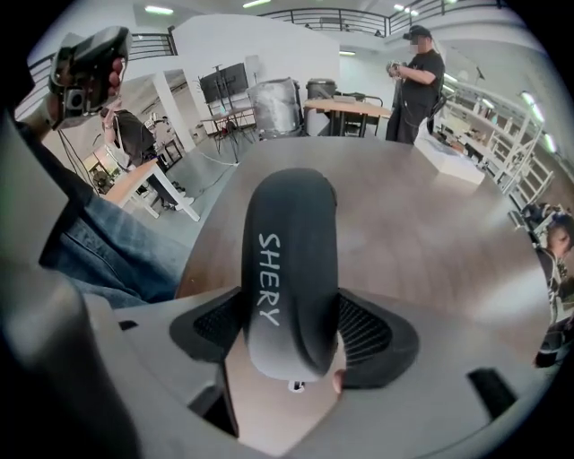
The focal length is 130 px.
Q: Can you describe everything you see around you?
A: I'm at a brown table in a bright, white-walled indoor space, with a black rounded oblong object marked in white letters between my gripper's jaws. A person in a black cap and black shirt stands across the table, and other people are partly visible to the left and right. Behind them are more tables, a dark screen, white shelving and an upper level with railings.
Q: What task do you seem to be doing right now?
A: Grasping a black oblong case at a table.
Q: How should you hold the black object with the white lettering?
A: Grip it gently but firmly by its two long sides, keeping it level.
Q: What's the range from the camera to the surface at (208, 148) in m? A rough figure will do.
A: The camera sees the surface at (208, 148) at a depth of 2.8 m.
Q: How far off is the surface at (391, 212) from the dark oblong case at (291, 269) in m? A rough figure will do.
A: The Euclidean distance from the dark oblong case at (291, 269) to the surface at (391, 212) measures 0.2 m.
